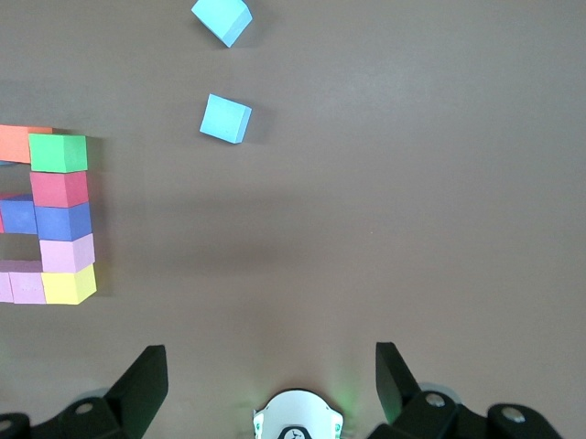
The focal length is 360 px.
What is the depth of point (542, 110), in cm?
59.0
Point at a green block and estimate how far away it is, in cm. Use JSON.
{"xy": [56, 153], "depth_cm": 58.1}
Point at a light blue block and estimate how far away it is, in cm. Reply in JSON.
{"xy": [226, 17], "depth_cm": 52.2}
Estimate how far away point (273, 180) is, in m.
0.638
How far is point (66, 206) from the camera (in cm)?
60.3
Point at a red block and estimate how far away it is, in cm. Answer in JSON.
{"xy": [53, 189], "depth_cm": 59.7}
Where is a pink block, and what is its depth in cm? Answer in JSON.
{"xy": [64, 256], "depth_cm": 62.4}
